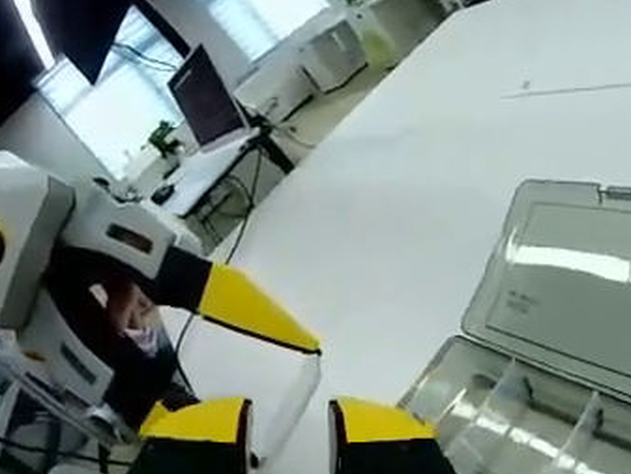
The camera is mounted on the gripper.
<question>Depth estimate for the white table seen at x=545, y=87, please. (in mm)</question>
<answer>458 mm</answer>
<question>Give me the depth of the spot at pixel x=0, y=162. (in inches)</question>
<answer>4.8 in</answer>
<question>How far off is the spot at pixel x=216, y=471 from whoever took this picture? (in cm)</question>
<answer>7.2 cm</answer>
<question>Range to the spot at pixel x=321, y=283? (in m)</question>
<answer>0.475 m</answer>
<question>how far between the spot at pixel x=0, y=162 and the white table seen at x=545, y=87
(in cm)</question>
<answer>59.3 cm</answer>
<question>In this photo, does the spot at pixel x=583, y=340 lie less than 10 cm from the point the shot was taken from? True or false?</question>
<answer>false</answer>
